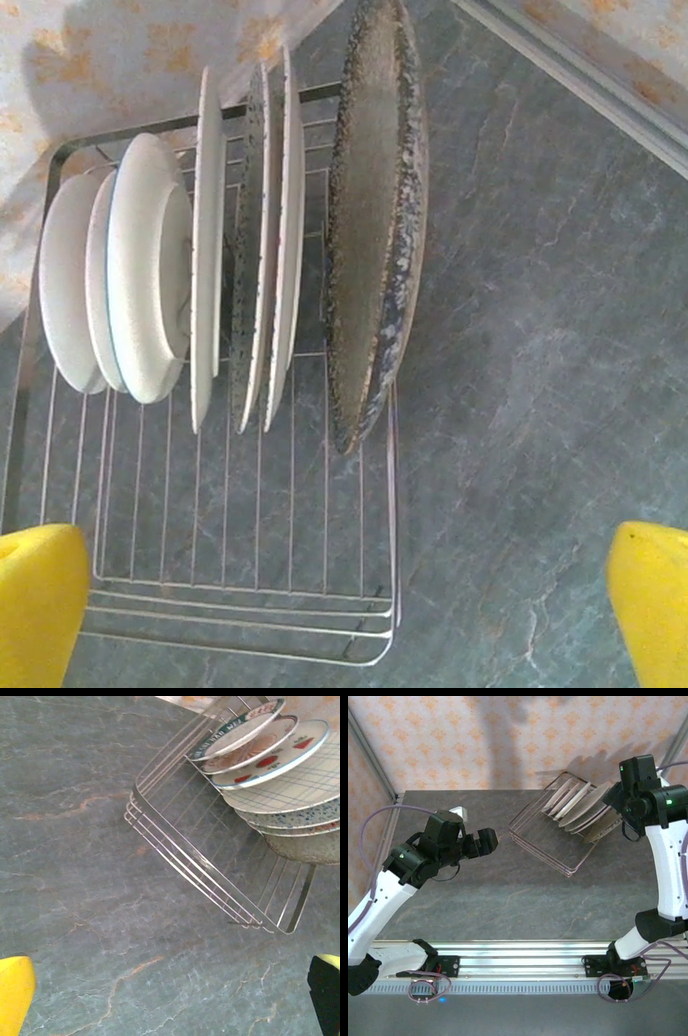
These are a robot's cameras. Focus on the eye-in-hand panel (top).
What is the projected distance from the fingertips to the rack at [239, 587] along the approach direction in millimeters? 269mm
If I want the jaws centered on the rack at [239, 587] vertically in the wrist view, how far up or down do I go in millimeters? down 330mm
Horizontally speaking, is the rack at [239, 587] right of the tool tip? no
